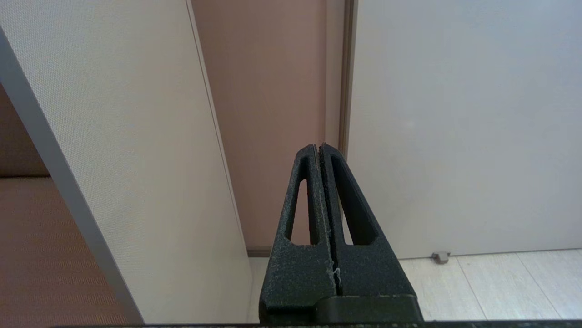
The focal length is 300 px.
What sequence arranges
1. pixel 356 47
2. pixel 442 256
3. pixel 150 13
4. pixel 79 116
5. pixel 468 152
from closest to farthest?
pixel 79 116 → pixel 150 13 → pixel 356 47 → pixel 468 152 → pixel 442 256

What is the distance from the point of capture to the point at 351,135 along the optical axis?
76.9 centimetres

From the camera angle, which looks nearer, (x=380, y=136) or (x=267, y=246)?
(x=380, y=136)

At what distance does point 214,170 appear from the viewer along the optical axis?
64.9 centimetres

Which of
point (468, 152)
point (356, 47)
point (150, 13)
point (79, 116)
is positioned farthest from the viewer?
point (468, 152)

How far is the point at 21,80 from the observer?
0.22 m

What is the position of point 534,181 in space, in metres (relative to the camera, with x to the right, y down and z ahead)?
(0.676, 0.036, 0.813)

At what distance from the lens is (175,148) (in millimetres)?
466

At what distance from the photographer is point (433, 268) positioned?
0.91m

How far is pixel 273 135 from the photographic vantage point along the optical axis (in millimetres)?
796

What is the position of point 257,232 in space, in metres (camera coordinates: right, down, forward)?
(-0.114, 0.213, 0.978)

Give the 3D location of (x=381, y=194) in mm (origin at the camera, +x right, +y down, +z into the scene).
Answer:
(259, 77, 848)

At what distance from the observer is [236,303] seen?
72.1 centimetres

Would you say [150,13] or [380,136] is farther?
[380,136]

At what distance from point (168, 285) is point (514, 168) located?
88.6cm

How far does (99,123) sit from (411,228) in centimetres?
86.1

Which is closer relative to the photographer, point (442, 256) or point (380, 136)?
point (380, 136)

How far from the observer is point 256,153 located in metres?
0.82

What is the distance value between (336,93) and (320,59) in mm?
93

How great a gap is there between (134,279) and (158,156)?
0.545 ft

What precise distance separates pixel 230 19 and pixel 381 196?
60.2 cm

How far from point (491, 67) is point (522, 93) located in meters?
0.11

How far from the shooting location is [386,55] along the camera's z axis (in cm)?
67.1
